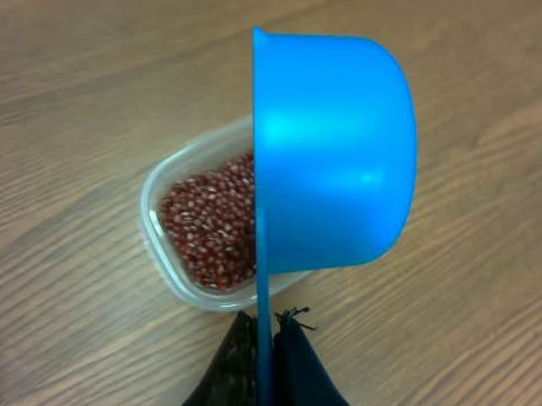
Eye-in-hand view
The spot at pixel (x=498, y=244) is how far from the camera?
14in
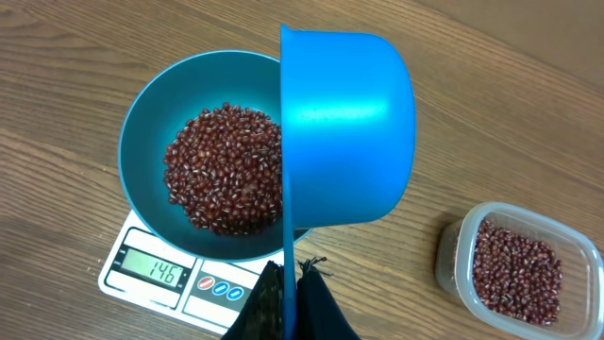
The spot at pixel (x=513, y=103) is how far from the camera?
17in
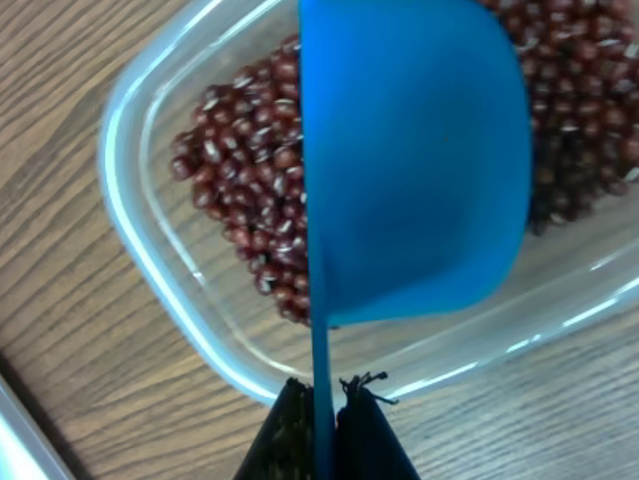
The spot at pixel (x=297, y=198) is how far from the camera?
6in
